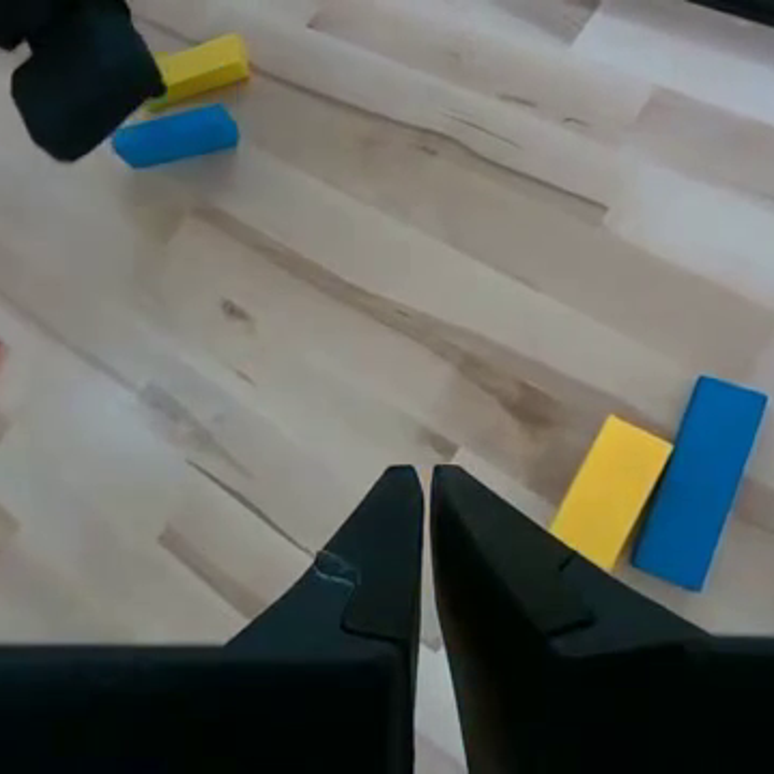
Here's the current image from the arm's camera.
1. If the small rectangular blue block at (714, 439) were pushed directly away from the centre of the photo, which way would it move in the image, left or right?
right
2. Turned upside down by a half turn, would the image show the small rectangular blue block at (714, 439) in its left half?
yes
